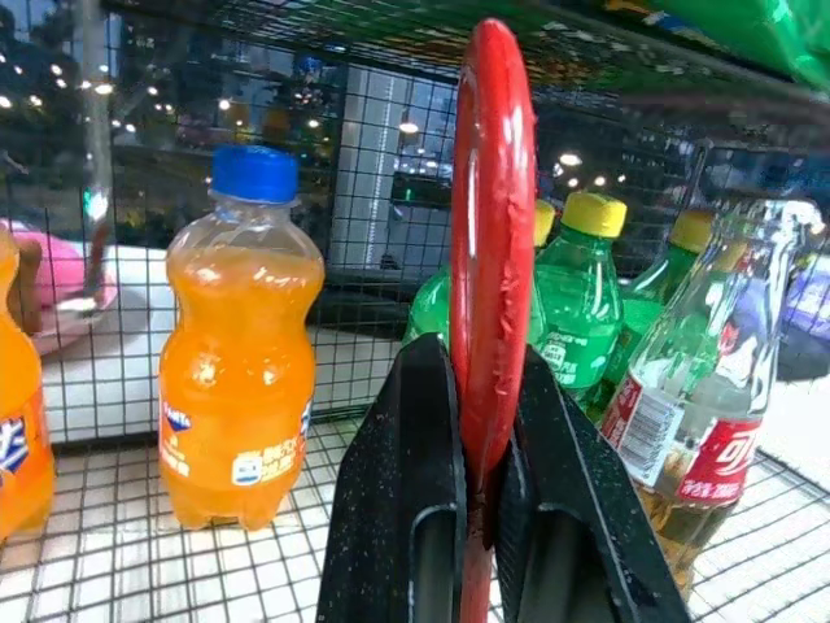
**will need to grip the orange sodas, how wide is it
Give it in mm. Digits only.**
62

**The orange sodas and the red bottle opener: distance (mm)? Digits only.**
171

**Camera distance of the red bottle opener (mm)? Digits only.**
57

